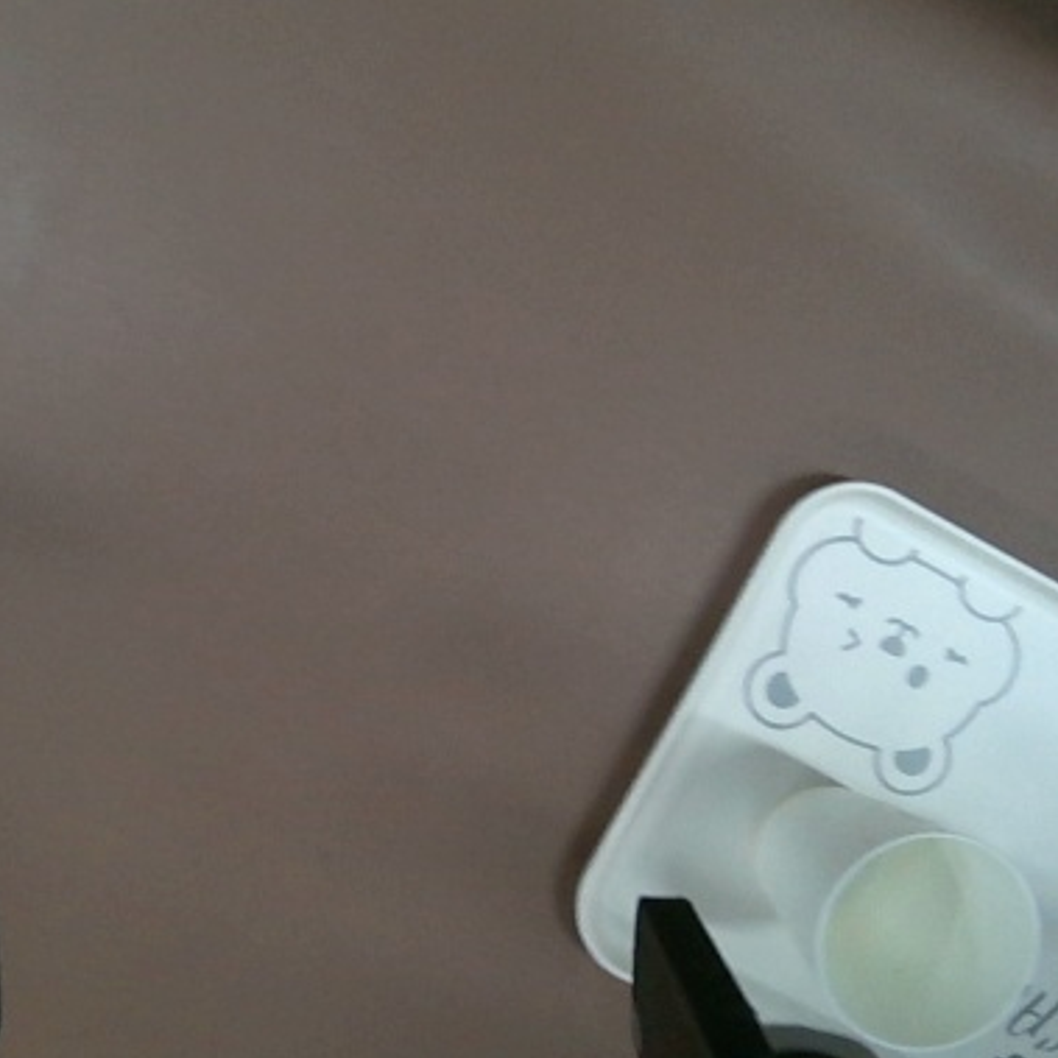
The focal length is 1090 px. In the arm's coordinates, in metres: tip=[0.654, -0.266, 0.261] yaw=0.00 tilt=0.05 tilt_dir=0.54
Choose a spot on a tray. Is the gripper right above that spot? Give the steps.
Tray: at (891, 660)
Spot straight below the gripper: (329, 661)
Offset right in the picture ≈ 0.225 m
Offset up in the picture ≈ -0.006 m
Picture right, in the arm's axes = (cos(yaw), sin(yaw)) = (cos(0.00), sin(0.00)) = (1.000, 0.000)
Picture up, in the arm's axes = (-sin(yaw), cos(yaw)) = (0.000, 1.000)
Move = offset right · picture right + offset up · picture up = 0.225 · (1.000, 0.000) + (-0.006) · (0.000, 1.000) = (0.225, -0.006) m
New position = tip + move = (0.654, -0.266) + (0.225, -0.006) = (0.879, -0.272) m
Distance to move = √(0.225² + (-0.006)²) = 0.225 m
Lined up (within 0.02 m)? 0.225 ≥ 0.02, so no
